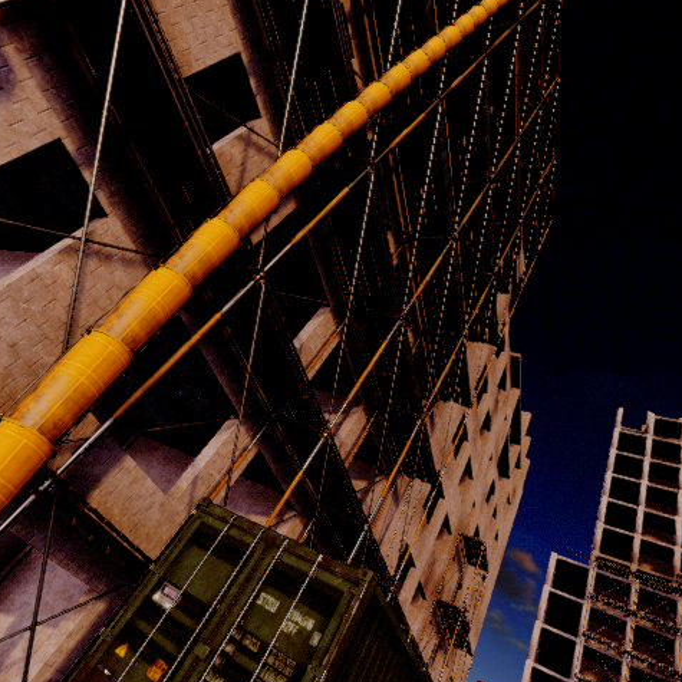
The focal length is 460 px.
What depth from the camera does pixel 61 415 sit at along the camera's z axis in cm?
348

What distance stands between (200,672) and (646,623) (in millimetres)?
63524

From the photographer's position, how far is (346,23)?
11210 millimetres

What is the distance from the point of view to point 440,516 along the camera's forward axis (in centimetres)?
2418

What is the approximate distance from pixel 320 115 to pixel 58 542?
8.99 meters

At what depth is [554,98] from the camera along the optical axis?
24.8 metres

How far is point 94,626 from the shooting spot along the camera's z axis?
24.8ft

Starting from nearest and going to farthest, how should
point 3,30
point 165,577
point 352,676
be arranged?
point 352,676, point 165,577, point 3,30

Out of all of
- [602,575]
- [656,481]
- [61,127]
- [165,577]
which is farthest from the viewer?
[656,481]

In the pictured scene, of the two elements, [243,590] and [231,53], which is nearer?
[243,590]

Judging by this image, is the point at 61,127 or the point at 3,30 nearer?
the point at 3,30

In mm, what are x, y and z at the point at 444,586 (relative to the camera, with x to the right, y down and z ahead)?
(6021, 14362, 26511)

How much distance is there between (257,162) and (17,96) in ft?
14.2

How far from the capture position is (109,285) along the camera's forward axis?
23.0 ft

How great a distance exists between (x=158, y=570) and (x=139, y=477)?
10.6 feet

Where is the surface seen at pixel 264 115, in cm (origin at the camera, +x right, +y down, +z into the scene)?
(-153, -450, 931)

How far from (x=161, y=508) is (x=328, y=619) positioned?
5359mm

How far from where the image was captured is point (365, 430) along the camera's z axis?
48.2 ft

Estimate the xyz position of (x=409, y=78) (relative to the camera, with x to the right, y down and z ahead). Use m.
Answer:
(1.33, -5.06, 9.07)

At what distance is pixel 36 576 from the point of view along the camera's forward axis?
43.9 ft

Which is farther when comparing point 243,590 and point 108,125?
point 108,125

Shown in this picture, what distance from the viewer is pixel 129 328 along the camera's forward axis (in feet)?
13.5

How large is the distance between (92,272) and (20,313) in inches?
44.9
